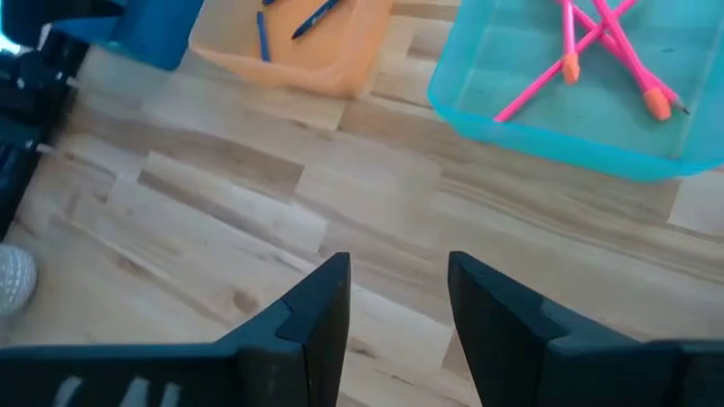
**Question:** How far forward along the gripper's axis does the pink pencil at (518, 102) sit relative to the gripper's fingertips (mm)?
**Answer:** Still 230 mm.

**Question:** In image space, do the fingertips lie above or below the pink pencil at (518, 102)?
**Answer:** The fingertips appear below the pink pencil at (518, 102) in the image.

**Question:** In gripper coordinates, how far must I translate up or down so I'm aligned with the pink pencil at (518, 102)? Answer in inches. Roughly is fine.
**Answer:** You'd move 1 in up.

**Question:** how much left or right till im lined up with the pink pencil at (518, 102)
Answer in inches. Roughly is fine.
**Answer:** Around 5 in right.

